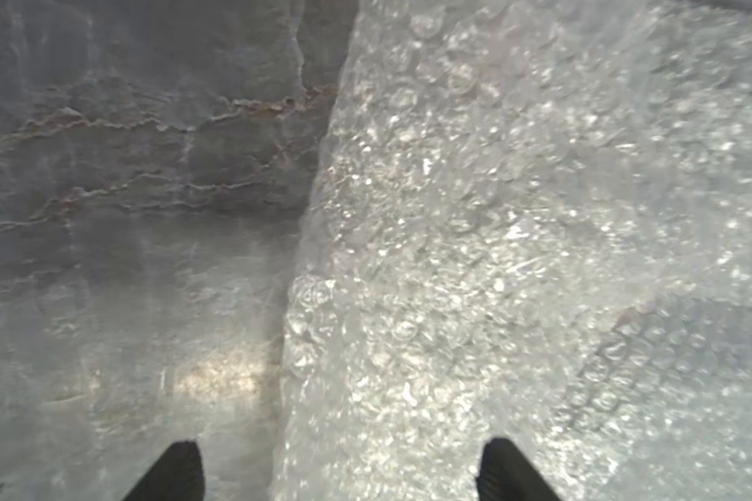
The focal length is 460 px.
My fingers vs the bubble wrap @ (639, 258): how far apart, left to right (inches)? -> 4.7 inches to the right
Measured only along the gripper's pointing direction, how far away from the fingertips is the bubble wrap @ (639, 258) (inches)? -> about 3.4 inches
